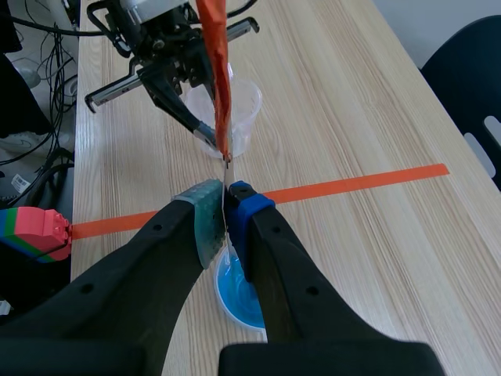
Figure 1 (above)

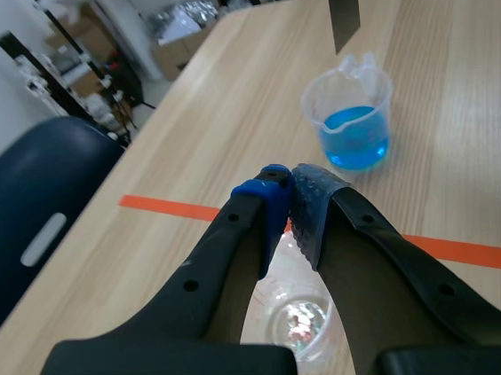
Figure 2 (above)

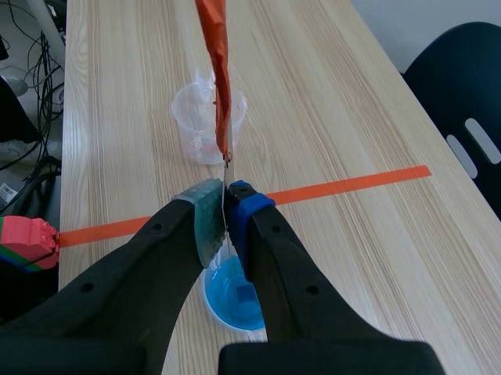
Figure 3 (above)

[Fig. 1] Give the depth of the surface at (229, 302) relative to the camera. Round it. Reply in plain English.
Around 34cm.
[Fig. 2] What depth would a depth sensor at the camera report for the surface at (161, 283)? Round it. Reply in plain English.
That's 40cm.
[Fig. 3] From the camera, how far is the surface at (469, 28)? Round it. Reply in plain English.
Estimated at 58cm.
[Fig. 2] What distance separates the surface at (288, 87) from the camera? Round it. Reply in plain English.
55cm, roughly.
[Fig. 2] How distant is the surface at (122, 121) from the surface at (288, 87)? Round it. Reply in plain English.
roughly 170cm
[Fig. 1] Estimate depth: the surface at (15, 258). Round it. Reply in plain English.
I'd estimate 37cm.
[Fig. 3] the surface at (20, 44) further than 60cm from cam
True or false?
True.
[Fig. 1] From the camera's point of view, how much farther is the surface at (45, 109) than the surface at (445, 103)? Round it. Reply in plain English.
Roughly 53cm farther from the camera.
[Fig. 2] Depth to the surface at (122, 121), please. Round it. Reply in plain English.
It's about 204cm away.
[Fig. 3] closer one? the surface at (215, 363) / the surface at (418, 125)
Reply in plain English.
Should be the surface at (215, 363).
